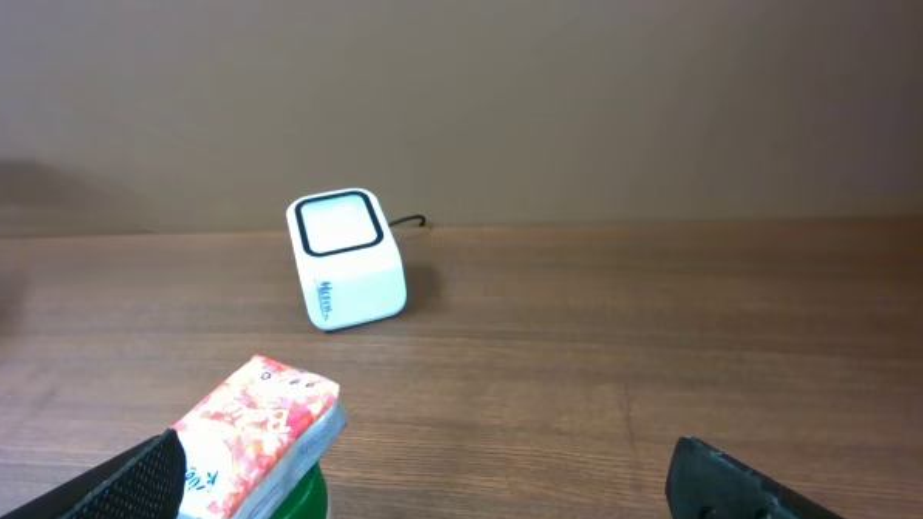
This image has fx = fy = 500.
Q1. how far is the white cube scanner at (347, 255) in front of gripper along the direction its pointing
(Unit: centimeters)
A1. 32.9 cm.

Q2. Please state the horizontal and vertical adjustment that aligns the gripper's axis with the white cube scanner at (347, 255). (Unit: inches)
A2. Left by 2.8 in; down by 3.6 in.

